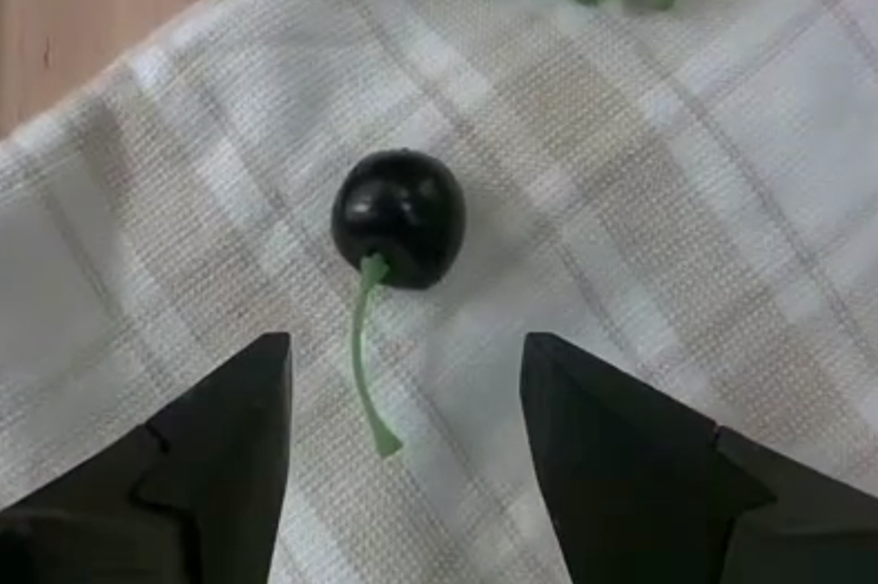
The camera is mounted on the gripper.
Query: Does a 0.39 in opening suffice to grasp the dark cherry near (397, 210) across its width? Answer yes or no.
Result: no
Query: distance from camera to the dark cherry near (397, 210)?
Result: around 4.9 in
